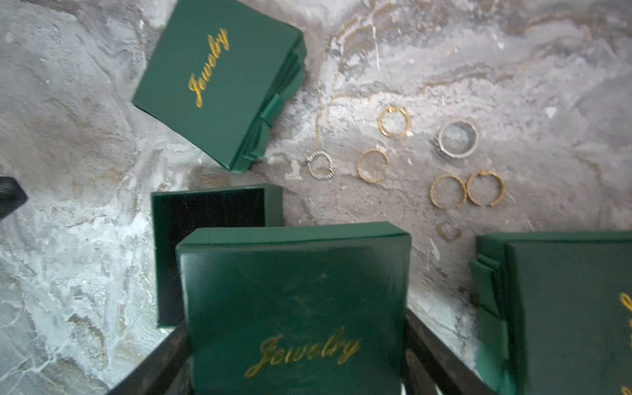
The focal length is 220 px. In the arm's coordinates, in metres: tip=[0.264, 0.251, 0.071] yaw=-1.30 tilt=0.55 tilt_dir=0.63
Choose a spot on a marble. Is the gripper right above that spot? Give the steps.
Marble: pixel (523, 66)
Where the gripper would land: (323, 277)
Gap right in the image ≈ 0.122 m
Gap up in the image ≈ 0.125 m
Image right, in the arm's axes = (cos(yaw), sin(yaw)) = (cos(-1.30), sin(-1.30)) = (0.267, -0.964)
Image up, in the arm's axes = (-sin(yaw), cos(yaw)) = (0.964, 0.267)
Move = gap right × image right + gap up × image up = 0.122 × (0.267, -0.964) + 0.125 × (0.964, 0.267) = (0.153, -0.084) m
New position = tip + move = (0.264, 0.251) + (0.153, -0.084) = (0.417, 0.167) m
Length of the move = √(0.153² + (-0.084)²) = 0.175 m
Lined up (within 0.02 m)? 0.175 ≥ 0.02, so no
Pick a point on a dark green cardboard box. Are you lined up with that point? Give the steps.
Dark green cardboard box: pixel (238, 206)
Where the gripper would land: (323, 277)
Gap right in the image ≈ -0.046 m
Gap up in the image ≈ 0.046 m
Image right, in the arm's axes = (cos(yaw), sin(yaw)) = (cos(-1.30), sin(-1.30)) = (0.267, -0.964)
Image up, in the arm's axes = (-sin(yaw), cos(yaw)) = (0.964, 0.267)
Move = gap right × image right + gap up × image up = -0.046 × (0.267, -0.964) + 0.046 × (0.964, 0.267) = (0.032, 0.057) m
New position = tip + move = (0.264, 0.251) + (0.032, 0.057) = (0.296, 0.308) m
Length of the move = √(0.032² + 0.057²) = 0.065 m
Lined up (within 0.02 m)? 0.065 ≥ 0.02, so no
